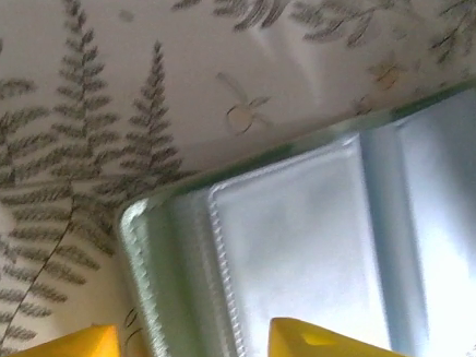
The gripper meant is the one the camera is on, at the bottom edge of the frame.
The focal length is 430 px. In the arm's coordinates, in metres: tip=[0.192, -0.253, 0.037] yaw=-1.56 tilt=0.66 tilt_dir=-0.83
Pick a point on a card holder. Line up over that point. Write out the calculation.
Card holder: at (325, 241)
Going straight down, the gripper lands at: (159, 318)
Gap right in the image ≈ 0.053 m
Gap up in the image ≈ 0.015 m
Image right, in the arm's axes = (cos(yaw), sin(yaw)) = (cos(-1.56), sin(-1.56)) = (0.011, -1.000)
Image up, in the arm's axes = (-sin(yaw), cos(yaw)) = (1.000, 0.011)
Move = gap right × image right + gap up × image up = 0.053 × (0.011, -1.000) + 0.015 × (1.000, 0.011) = (0.016, -0.053) m
Goal = tip + move = (0.192, -0.253) + (0.016, -0.053) = (0.208, -0.306) m
Length of the move = √(0.016² + (-0.053)²) = 0.055 m
Lined up already (within 0.02 m)? 0.055 ≥ 0.02, so no
